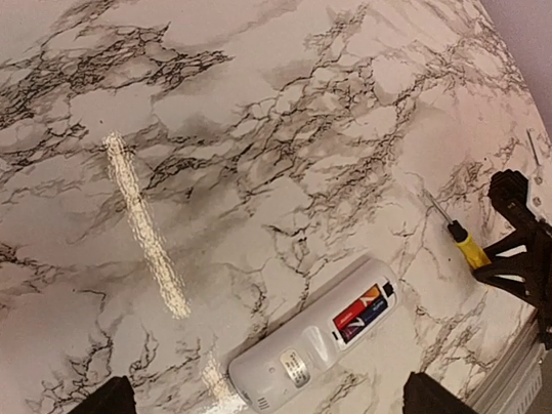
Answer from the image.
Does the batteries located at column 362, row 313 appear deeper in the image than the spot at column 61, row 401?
Yes
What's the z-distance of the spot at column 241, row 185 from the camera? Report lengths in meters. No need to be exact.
The range from the camera to the spot at column 241, row 185 is 0.23 m.
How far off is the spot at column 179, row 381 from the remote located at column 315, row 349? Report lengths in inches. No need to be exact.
distance from the remote located at column 315, row 349 to the spot at column 179, row 381 is roughly 3 in
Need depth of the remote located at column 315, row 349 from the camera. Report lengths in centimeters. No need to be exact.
The distance between the lens and the remote located at column 315, row 349 is 21 cm.
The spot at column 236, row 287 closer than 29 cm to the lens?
Yes
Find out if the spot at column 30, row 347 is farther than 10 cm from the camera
Yes
